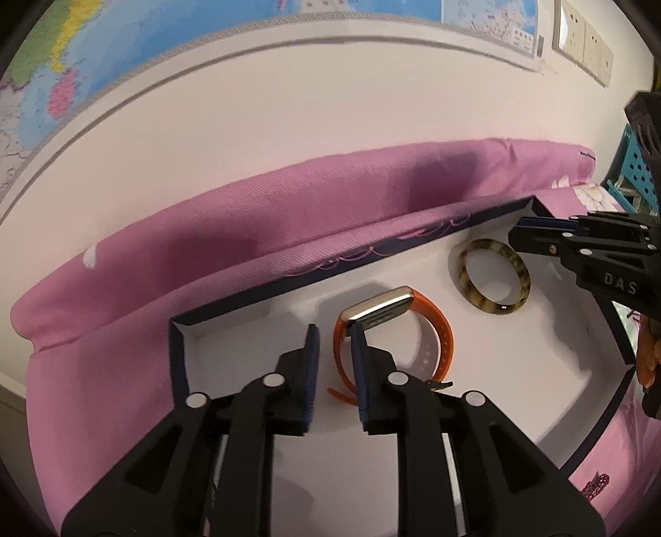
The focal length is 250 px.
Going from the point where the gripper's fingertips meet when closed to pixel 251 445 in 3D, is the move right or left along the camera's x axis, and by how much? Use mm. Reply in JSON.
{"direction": "left", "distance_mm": 21}

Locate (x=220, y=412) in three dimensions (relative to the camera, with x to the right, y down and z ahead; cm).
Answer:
(-3.6, 4.7, 6.6)

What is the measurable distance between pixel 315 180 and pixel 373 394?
0.153m

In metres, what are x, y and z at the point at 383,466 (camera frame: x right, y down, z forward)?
(0.027, 0.105, 0.101)

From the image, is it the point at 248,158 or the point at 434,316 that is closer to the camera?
the point at 434,316

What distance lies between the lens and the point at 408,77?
14.8cm

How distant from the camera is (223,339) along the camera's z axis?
0.142 m

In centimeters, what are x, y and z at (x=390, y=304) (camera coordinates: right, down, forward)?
(3.0, 2.0, 13.0)

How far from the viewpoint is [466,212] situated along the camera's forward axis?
0.159 m

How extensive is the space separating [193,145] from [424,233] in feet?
0.553

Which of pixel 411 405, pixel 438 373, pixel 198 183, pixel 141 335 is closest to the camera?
pixel 411 405

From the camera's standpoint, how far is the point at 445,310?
0.150 metres

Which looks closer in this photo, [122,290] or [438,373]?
[438,373]

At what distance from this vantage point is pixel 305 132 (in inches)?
6.62

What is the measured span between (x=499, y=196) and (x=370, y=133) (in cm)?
12.2

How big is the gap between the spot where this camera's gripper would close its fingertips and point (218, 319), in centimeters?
6.9

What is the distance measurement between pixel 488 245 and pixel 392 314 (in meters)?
0.103

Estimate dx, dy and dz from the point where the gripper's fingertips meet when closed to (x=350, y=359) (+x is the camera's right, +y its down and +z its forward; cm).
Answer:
(1.0, 1.7, 0.4)

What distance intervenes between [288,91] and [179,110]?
0.075 metres

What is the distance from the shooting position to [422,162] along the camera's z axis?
0.195m

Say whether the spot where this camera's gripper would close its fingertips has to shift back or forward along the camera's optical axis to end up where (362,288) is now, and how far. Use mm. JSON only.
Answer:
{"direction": "forward", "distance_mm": 28}

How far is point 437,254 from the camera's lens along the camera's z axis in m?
0.168

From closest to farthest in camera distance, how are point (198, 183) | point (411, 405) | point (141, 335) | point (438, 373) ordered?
point (411, 405) → point (438, 373) → point (141, 335) → point (198, 183)

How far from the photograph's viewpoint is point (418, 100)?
167 millimetres

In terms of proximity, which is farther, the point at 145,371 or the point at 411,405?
the point at 145,371

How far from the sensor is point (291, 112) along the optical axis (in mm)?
152

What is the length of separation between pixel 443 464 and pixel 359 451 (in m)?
0.084
